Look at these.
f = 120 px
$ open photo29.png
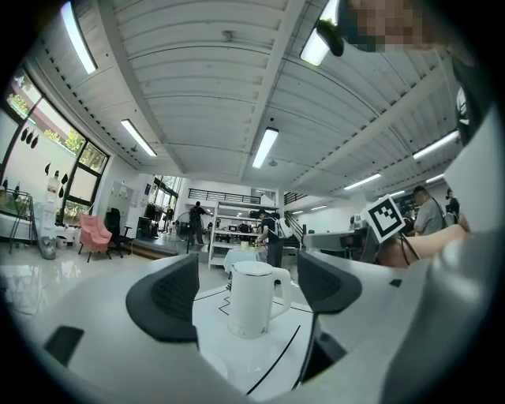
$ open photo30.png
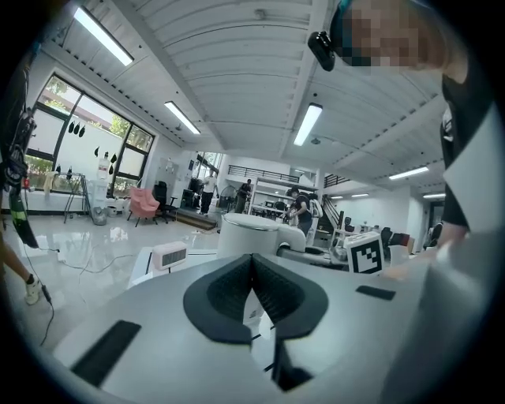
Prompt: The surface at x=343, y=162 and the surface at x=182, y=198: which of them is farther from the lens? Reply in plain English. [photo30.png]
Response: The surface at x=182, y=198 lies farther out.

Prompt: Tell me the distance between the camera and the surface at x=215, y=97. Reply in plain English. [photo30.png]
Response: Roughly 181 cm from the viewpoint.

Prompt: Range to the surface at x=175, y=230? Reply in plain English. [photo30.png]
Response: Looks like 263 cm.

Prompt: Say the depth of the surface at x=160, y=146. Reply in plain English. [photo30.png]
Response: Looks like 320 cm.

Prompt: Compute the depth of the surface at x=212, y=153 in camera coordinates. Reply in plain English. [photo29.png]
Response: Maybe 281 cm.

